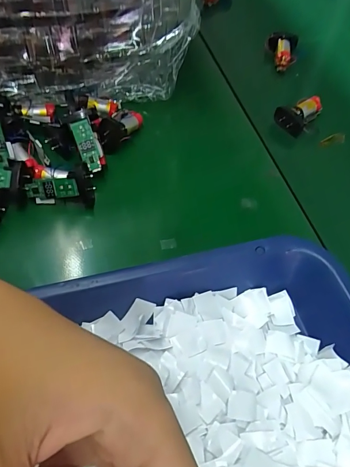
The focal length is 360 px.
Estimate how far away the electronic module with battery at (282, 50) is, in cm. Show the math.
Edge pixels: (280, 32), (280, 72)
True span ≈ 4.7 cm
Span in pixels = 72 - 32 = 40 px
Distance from the camera = focal length · true span / span in pixels = 360 · 4.7 / 40 = 42.3 cm
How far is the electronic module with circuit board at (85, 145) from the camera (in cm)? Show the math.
Edge pixels: (74, 112), (99, 171)
True span ≈ 5.3 cm
Span in pixels = √((99 - 74)² + (171 - 112)²) = 64 px
Distance from the camera = focal length · true span / span in pixels = 360 · 5.3 / 64 = 29.8 cm
